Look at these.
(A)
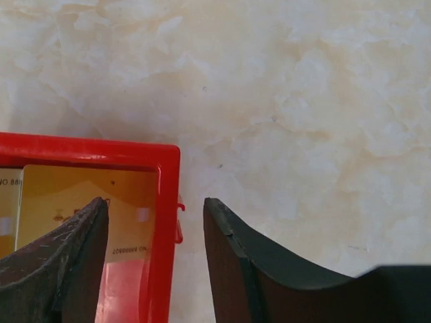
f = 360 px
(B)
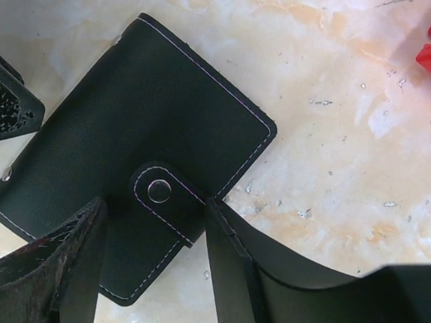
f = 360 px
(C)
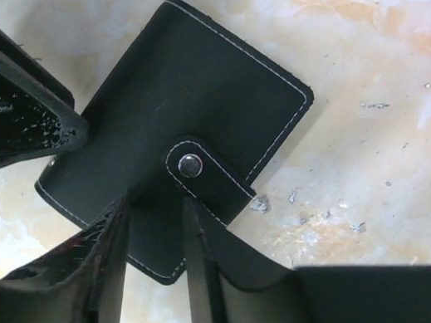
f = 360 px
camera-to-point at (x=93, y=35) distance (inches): 6.4
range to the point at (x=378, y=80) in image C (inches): 6.3
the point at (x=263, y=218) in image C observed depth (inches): 6.6
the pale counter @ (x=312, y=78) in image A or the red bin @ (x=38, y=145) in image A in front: red bin
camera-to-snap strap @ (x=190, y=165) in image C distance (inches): 6.0
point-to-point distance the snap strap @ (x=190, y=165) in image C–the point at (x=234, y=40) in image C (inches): 2.2
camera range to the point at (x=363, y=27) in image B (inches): 6.8
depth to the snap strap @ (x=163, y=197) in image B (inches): 5.9
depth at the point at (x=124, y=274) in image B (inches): 6.1
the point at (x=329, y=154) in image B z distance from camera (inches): 7.0
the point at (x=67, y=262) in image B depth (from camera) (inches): 3.2
